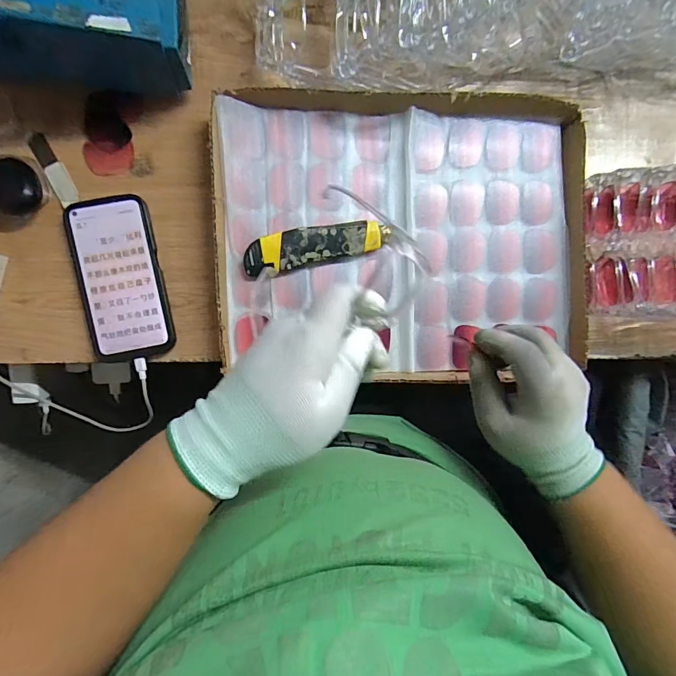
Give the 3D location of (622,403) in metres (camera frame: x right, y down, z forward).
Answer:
(0.371, 0.086, 0.529)

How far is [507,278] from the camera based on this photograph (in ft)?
1.480

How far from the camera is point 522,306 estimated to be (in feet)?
1.495

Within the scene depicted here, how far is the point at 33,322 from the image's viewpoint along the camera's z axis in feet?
1.398

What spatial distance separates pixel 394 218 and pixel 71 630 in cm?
41.7

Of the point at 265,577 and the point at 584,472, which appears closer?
the point at 265,577

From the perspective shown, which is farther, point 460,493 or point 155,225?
point 155,225

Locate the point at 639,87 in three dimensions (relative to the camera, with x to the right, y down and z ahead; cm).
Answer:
(35.4, -29.4, 47.6)

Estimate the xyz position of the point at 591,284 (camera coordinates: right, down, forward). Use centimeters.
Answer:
(26.5, -5.6, 42.4)

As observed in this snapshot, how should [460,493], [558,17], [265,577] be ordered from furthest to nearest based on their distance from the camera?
[558,17], [460,493], [265,577]

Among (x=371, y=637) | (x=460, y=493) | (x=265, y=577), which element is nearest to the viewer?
(x=371, y=637)

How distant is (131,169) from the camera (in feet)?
1.414

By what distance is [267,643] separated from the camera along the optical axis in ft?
0.618

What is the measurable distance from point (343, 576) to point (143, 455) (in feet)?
0.457

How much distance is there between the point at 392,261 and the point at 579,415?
0.754 ft

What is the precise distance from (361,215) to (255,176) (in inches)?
4.66

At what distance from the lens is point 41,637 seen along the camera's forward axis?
211 mm

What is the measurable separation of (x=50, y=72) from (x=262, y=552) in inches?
17.79

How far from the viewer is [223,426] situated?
23.2cm

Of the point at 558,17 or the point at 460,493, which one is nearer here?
the point at 460,493

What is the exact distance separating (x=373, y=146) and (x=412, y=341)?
216 mm

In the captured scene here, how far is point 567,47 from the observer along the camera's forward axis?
41.1 centimetres

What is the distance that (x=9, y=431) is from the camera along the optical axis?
27.47 inches
